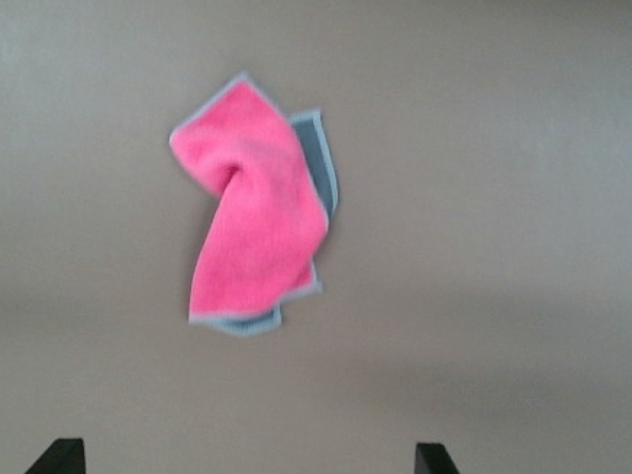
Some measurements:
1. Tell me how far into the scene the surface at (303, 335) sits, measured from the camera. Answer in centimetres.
53.5 cm
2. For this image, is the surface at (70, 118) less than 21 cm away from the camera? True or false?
False
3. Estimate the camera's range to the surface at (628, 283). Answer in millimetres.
539 mm
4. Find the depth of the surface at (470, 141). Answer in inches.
20.3 in
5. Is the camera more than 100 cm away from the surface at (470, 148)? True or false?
False
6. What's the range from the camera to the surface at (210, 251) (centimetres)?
49.7 cm
